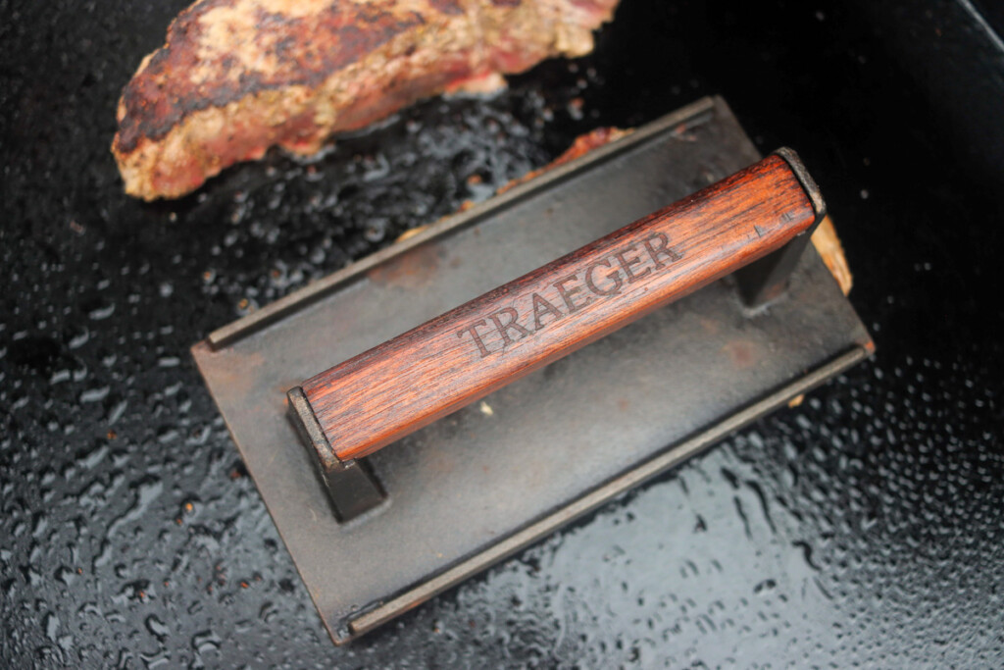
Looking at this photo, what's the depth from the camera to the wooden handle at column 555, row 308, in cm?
Around 40 centimetres
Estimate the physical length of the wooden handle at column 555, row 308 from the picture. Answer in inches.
Around 7 inches
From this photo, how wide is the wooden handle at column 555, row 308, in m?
Around 0.03 metres
